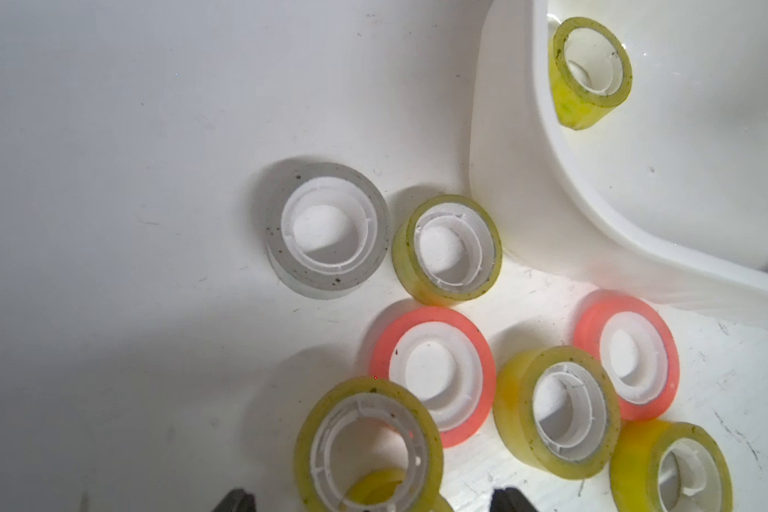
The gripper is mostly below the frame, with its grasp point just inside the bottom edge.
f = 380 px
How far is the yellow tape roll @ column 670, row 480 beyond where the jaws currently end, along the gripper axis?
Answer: 5.8 cm.
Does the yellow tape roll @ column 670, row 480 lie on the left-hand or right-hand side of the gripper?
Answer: Right.
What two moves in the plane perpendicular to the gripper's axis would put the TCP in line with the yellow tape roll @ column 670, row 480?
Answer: Right by 14.0 cm, down by 6.8 cm.
